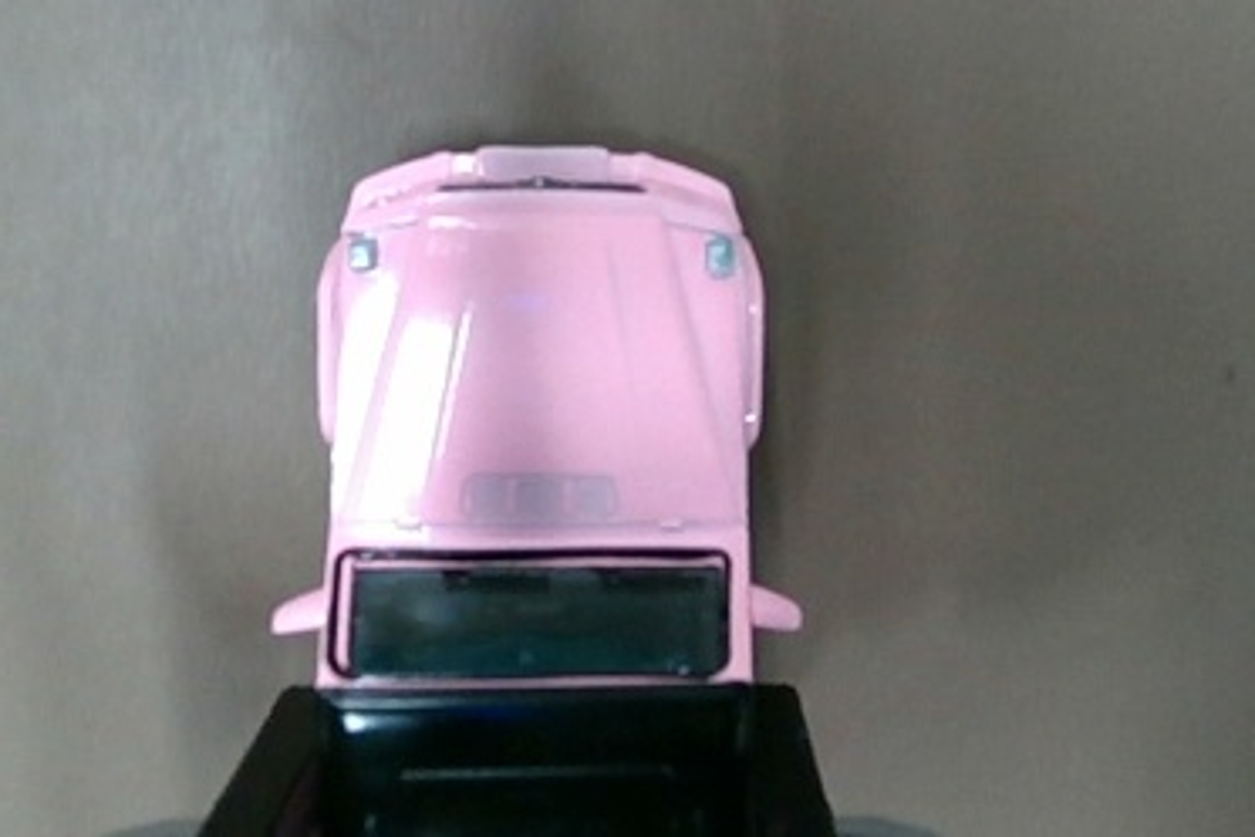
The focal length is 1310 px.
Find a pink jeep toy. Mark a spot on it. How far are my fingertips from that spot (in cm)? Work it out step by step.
Where the fingertips would meet: pixel (535, 752), depth ≈ 16.4 cm
Pink jeep toy: pixel (544, 312), depth ≈ 14.2 cm
Forward = object depth − fingertip depth = 14.2 − 16.4 = -2.2 cm
Right of the fingertips ≈ 0.2 cm
Down from the fingertips ≈ -5.6 cm
Distance = √(forward² + right² + down²) = √((-2.2)² + 0.2² + (-5.6)²) = 6.0 cm
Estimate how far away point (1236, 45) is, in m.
0.172
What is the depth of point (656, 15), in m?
0.169
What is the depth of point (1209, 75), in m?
0.173
